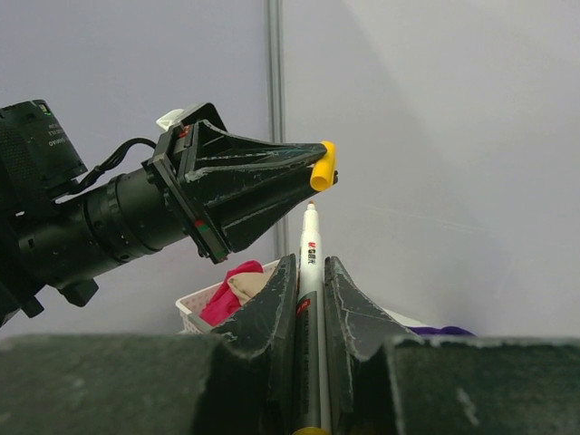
[INFO] pixel column 378, row 51 depth (from camera): 30.5 in
[INFO] further back: pixel column 414, row 168 or pixel column 576, row 302: pixel column 414, row 168
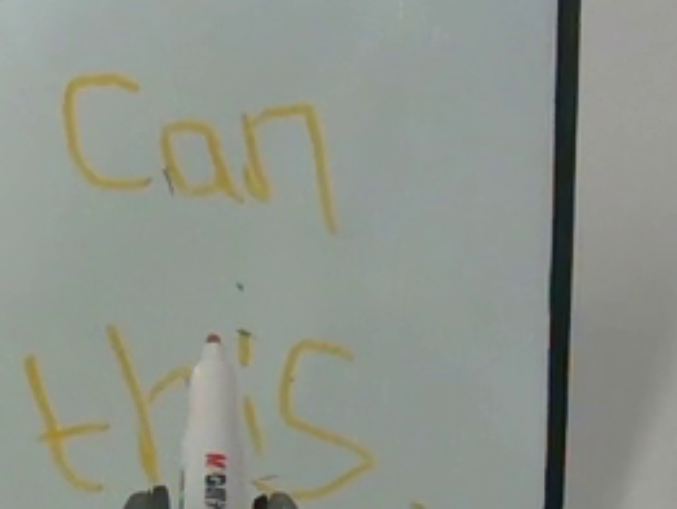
[INFO] pixel column 403, row 157 depth (from camera): 12.0 in
[INFO] further back: pixel column 590, row 242 or pixel column 99, row 429: pixel column 590, row 242
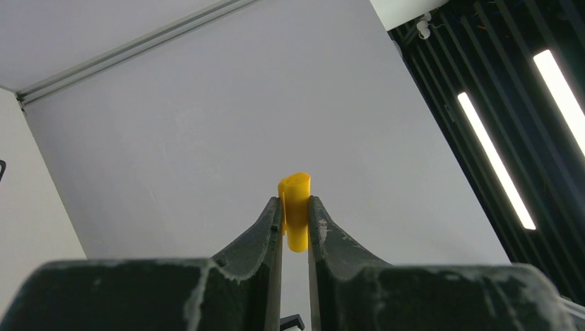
[INFO] pixel column 497, row 116 depth (from camera): 85.7 in
[INFO] further back: pixel column 395, row 155 or pixel column 456, row 15: pixel column 456, row 15
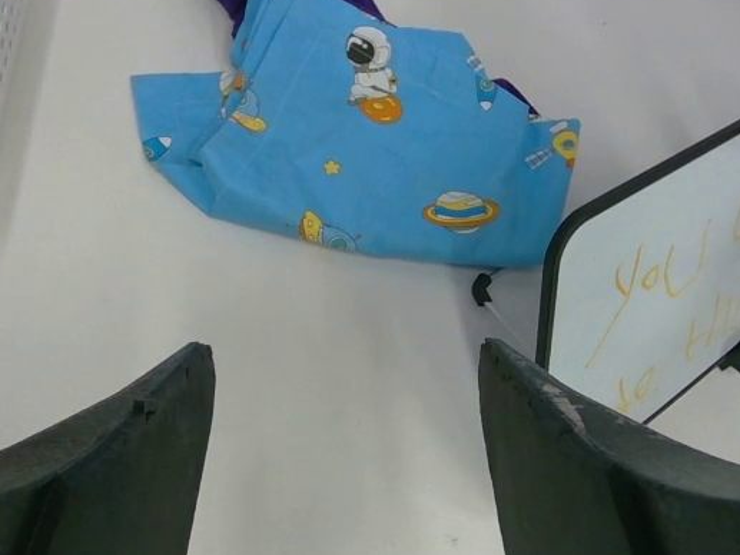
[INFO] pixel column 195, row 302 depth (from camera): 15.6 in
[INFO] further back: pixel column 714, row 412 or pixel column 508, row 415: pixel column 714, row 412
